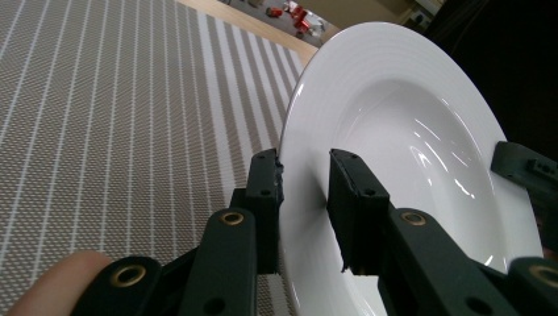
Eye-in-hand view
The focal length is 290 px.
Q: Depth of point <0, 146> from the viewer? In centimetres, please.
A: Around 15.1 centimetres.
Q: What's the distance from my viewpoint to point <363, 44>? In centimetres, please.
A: I'd estimate 14.8 centimetres.
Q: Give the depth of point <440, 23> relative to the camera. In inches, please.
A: Depth: 56.5 inches.
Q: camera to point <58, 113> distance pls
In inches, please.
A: It's about 7.0 inches away.
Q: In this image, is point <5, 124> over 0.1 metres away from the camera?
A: yes
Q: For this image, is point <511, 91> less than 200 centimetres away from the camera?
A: yes
